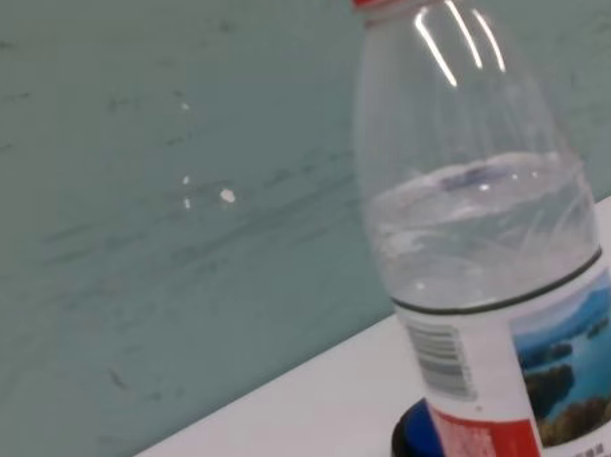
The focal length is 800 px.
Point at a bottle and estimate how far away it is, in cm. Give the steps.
Pixel: (479, 202)
Edges: (380, 271), (593, 221)
Size in pixels = sqrt((593 - 380)^2 + (271 - 221)^2) = 219 px
True size: about 6.0 cm
Depth = focal length * true size / size in pixels = 800 * 6.0 / 219 = 21.9 cm
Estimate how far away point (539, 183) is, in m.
0.210
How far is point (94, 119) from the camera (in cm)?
44.6
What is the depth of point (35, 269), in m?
0.444
